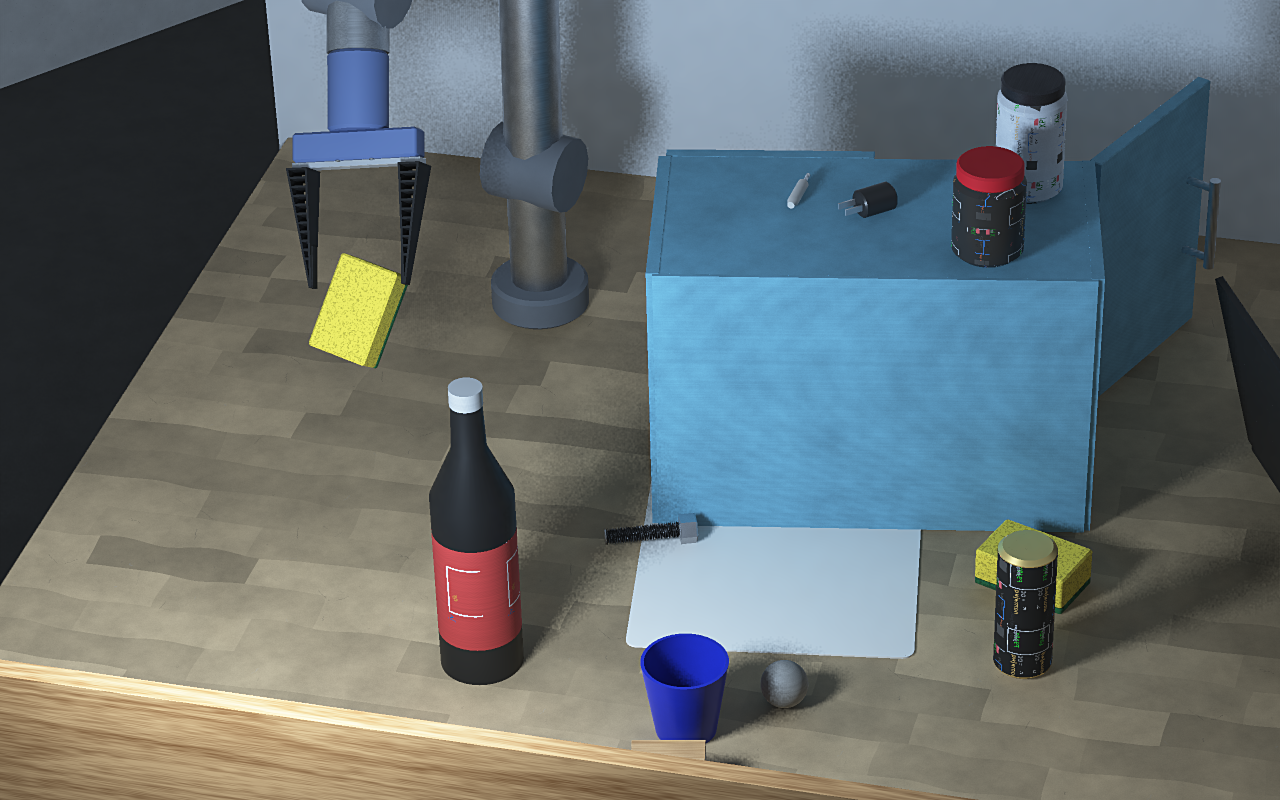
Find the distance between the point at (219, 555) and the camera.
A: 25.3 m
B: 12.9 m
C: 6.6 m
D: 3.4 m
D
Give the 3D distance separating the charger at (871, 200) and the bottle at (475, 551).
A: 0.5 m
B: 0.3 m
A
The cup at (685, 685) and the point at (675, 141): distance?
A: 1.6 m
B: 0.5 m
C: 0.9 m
C
